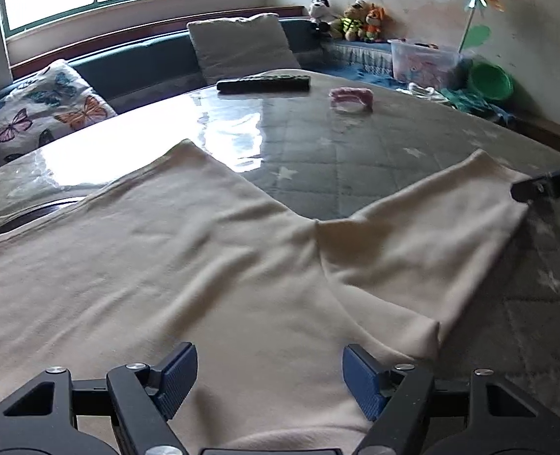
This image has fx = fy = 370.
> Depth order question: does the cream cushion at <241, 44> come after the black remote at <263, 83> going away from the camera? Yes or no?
Yes
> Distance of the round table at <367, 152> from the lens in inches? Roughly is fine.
14
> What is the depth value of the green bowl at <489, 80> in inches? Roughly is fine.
60
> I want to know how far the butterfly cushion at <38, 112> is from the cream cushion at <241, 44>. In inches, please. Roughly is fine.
45
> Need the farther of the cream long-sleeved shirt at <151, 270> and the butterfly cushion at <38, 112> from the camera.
butterfly cushion
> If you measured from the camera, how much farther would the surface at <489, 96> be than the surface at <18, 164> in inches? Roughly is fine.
41
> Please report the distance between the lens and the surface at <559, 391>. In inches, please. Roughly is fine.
5
